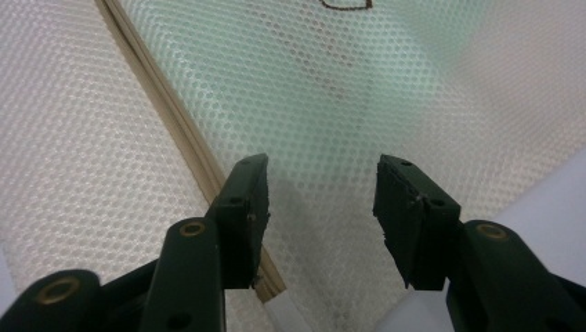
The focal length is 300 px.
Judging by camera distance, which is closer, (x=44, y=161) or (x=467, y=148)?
(x=44, y=161)

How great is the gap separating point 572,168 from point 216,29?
0.667 ft

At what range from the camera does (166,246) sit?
2.57 inches

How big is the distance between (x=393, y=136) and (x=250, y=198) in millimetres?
101

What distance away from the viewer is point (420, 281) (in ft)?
0.248

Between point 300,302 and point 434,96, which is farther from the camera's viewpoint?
point 434,96

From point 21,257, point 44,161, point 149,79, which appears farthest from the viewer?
point 149,79

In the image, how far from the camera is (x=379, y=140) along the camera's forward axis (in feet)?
0.501

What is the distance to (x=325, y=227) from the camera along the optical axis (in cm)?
13.6

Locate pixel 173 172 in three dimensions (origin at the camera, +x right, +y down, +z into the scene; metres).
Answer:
(-0.055, 0.003, 0.139)

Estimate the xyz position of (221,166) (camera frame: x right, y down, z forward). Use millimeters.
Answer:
(-30, 0, 128)

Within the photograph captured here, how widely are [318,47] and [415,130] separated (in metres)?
0.068

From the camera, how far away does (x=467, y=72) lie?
172mm

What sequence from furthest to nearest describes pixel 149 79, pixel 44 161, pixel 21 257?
pixel 149 79 > pixel 44 161 > pixel 21 257

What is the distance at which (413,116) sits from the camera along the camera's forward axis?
159 mm

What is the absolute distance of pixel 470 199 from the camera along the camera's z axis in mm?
142

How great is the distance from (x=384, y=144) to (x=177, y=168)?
0.102 metres

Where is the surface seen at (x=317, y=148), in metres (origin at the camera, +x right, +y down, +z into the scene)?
(0.012, -0.008, 0.146)

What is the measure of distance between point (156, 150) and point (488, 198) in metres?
0.162

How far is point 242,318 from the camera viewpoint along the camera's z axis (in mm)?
106

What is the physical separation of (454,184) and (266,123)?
95mm

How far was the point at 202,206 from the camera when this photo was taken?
0.397ft

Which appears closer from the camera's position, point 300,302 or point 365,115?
point 300,302
